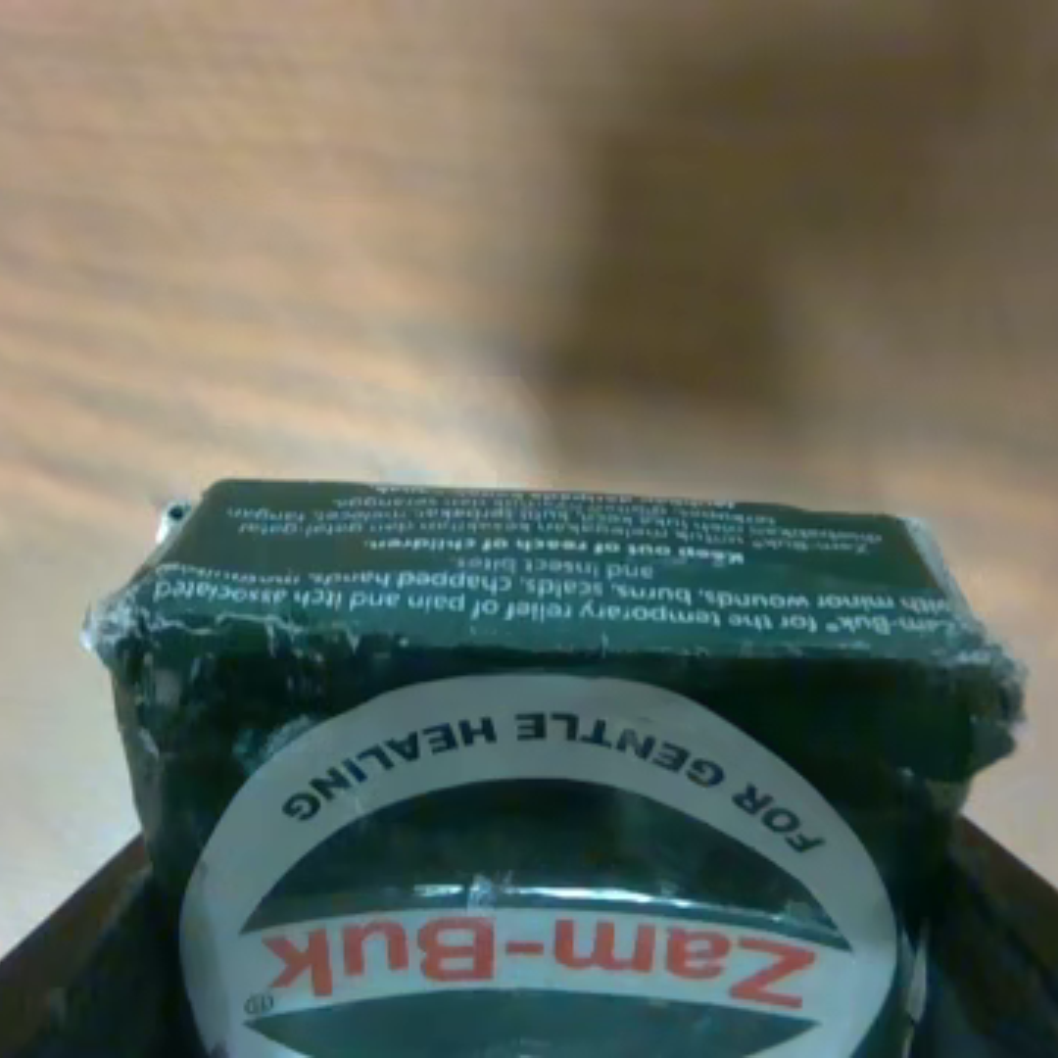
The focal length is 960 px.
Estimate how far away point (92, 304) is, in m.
0.183
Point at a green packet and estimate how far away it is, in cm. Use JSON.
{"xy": [562, 739], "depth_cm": 6.4}
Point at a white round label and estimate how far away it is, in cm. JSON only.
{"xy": [339, 965], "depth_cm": 7.0}
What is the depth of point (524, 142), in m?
0.168
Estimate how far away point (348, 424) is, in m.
0.180
